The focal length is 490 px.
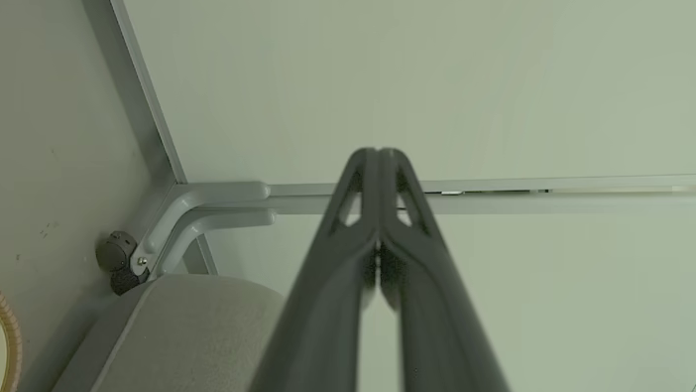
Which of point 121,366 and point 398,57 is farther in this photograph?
point 398,57

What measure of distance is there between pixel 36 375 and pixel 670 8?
1.096 meters

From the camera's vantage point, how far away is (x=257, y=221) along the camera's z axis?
3.359 ft

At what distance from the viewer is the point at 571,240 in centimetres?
100.7

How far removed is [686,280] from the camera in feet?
3.439

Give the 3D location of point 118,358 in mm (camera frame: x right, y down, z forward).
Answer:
(-320, 228, 691)

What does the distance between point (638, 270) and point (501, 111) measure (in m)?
0.523

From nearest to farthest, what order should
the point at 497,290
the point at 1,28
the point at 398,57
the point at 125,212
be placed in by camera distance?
the point at 1,28 → the point at 398,57 → the point at 125,212 → the point at 497,290

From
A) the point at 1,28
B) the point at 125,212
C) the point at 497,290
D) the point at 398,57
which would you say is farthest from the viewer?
the point at 497,290

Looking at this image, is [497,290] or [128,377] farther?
[497,290]

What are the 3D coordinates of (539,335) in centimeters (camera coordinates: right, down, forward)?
(48.0, 34.9, 120.3)

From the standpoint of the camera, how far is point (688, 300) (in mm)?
1085

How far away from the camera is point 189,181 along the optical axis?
987 mm

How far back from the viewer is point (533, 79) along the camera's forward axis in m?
0.802

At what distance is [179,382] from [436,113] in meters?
0.584

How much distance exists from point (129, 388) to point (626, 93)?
0.891 metres

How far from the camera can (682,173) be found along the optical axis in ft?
2.920

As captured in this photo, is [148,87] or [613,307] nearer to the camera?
[148,87]

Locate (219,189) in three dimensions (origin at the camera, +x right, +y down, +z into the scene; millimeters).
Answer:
(-258, -14, 992)

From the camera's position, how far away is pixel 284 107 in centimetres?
87.1

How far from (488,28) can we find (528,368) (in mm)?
937

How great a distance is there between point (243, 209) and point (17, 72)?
0.465 meters

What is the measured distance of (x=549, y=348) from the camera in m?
1.229
